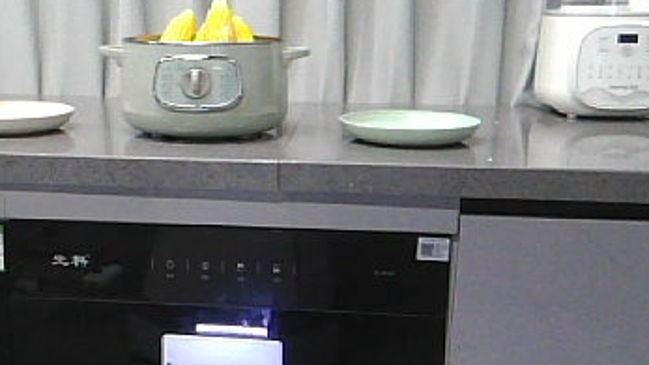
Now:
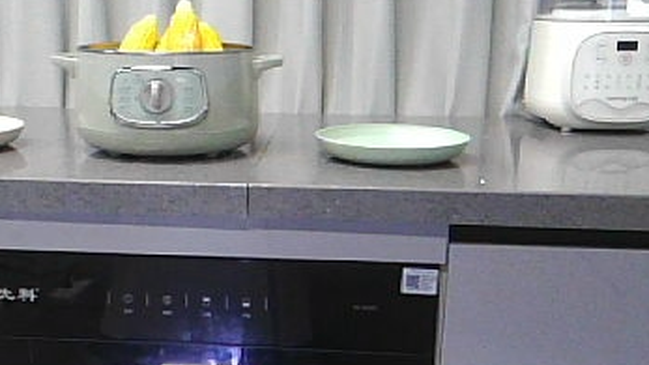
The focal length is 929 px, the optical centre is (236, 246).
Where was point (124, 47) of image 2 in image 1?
[165, 39]
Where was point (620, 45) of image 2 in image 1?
[621, 38]
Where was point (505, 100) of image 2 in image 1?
[516, 89]
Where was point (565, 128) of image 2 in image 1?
[571, 115]
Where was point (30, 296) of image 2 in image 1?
[83, 262]
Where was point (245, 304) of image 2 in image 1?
[276, 269]
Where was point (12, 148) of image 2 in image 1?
[62, 131]
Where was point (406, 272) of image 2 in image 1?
[421, 241]
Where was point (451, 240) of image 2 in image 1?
[462, 212]
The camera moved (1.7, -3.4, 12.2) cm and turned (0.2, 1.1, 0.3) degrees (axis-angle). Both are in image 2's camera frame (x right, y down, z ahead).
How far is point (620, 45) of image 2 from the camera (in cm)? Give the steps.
Match in image 1: (621, 38)
Lens distortion: small
With the camera's turn undone = (621, 38) rotated by (-0.2, -1.1, -0.3) degrees = (599, 41)
Shift in x = 599 − 620 = -21 px
Pixels from centre = 599 − 236 = 363 px
Depth = (focal length × move right − pixels from centre × move ahead) / shift = (929 × 1.7 − 363 × 12.2) / (-21) = (1579.3 − 4428.6) / (-21) = -2849.3 / (-21) = 135.7 cm
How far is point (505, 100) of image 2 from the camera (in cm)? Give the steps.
Match in image 1: (516, 89)
Lens distortion: small
With the camera's turn undone = (516, 89) rotated by (-0.2, -1.1, -0.3) degrees = (496, 92)
Shift in x = 496 − 505 = -9 px, too small to triangulate
Estimated depth ≈ 162.7 cm
